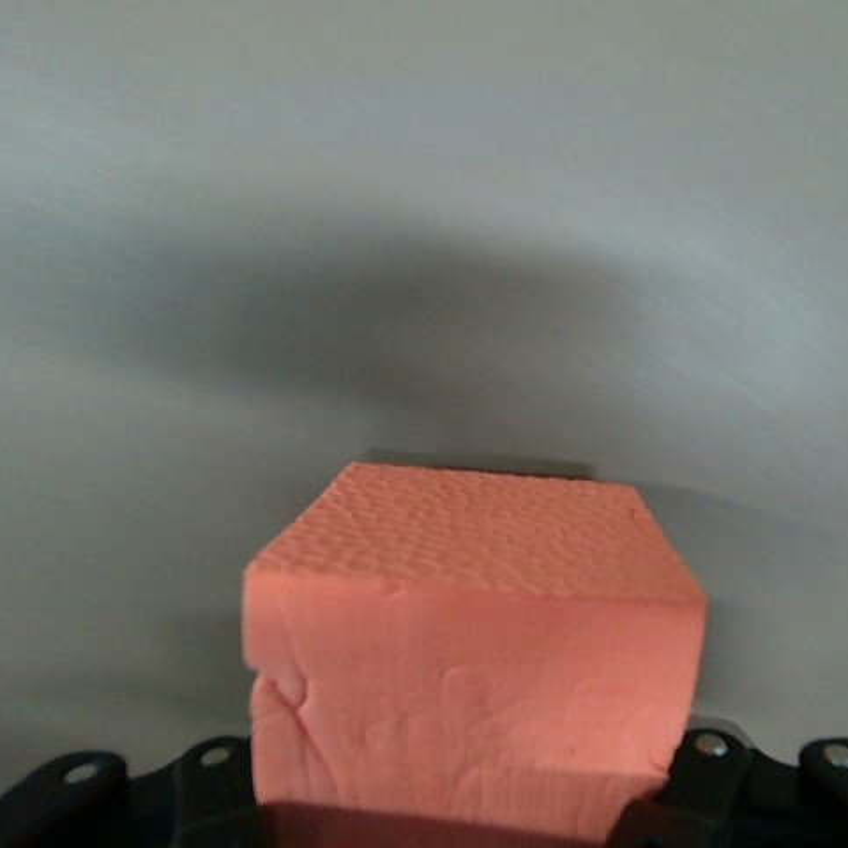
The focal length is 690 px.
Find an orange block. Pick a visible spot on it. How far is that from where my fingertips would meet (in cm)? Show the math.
Where the fingertips would meet: at (480, 675), depth ≈ 16.4 cm
Orange block: at (472, 643), depth ≈ 8.7 cm
Ahead = object depth - fingertip depth = 8.7 - 16.4 = -7.7 cm
Right of the fingertips ≈ 0.4 cm
Down from the fingertips ≈ -3.2 cm
Distance = √(ahead² + right² + down²) = √((-7.7)² + 0.4² + (-3.2)²) = 8.3 cm
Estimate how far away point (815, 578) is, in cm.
16.3
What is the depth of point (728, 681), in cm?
16.7
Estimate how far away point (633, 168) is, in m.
0.15
